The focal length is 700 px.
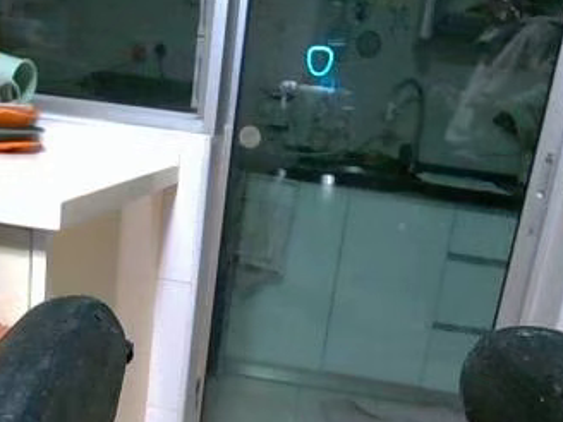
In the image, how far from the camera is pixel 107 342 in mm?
93

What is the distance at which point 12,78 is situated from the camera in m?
1.10

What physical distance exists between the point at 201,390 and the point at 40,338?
1.29 m

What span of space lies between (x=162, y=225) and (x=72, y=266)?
0.35m

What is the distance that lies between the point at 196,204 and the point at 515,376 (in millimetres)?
1127

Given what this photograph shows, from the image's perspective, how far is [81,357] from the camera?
82mm

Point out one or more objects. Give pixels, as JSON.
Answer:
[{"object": "white counter", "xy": [40, 172]}]

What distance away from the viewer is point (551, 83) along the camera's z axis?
122.2cm

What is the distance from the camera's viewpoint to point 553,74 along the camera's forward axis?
1.22 metres

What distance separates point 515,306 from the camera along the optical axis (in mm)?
1251

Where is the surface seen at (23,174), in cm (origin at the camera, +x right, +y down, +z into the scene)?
(-33.1, -4.6, 88.4)

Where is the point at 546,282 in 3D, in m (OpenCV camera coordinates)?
(0.443, 0.122, 1.195)

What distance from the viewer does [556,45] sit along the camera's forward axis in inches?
48.02

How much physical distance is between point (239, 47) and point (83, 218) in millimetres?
526

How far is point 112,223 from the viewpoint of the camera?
37.36 inches
